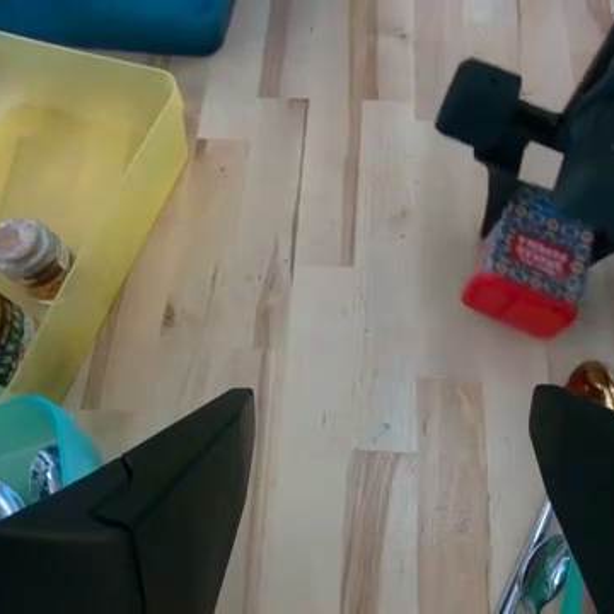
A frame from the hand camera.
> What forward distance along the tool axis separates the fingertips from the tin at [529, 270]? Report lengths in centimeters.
22.6 centimeters.
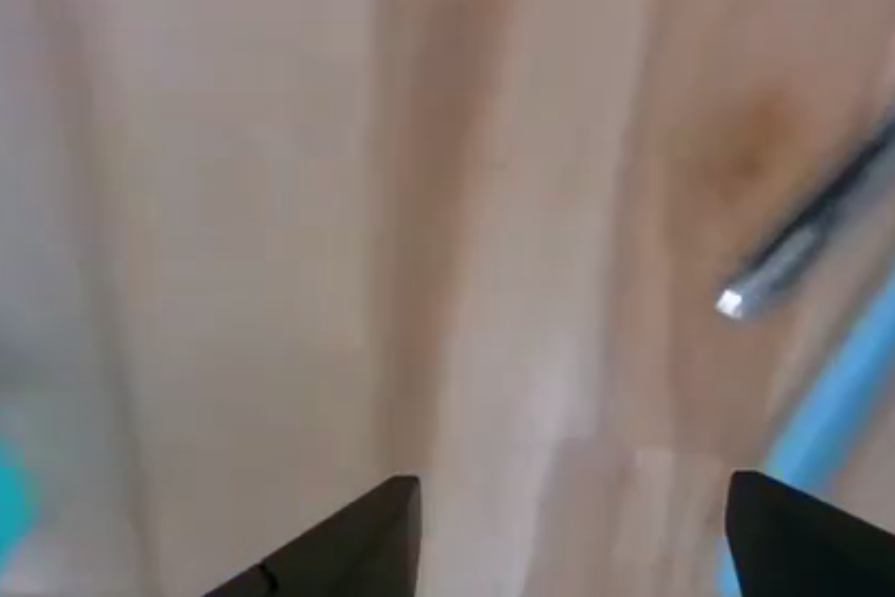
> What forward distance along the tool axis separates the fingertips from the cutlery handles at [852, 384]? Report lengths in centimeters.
4.0 centimeters.
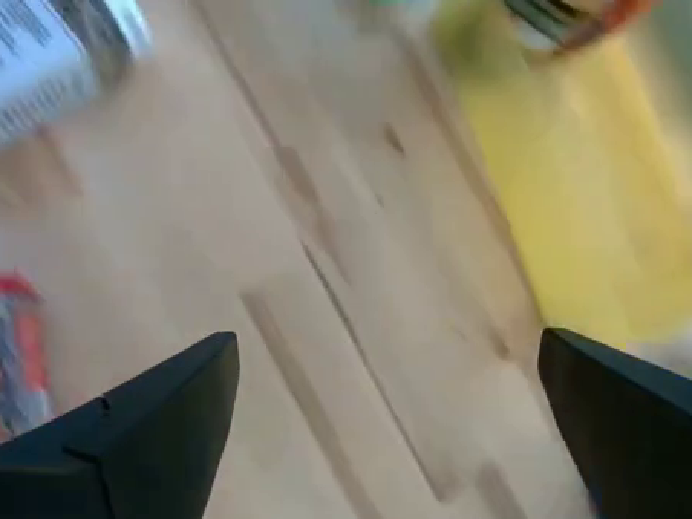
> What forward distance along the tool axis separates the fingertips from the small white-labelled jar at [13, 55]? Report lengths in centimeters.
13.0 centimeters.
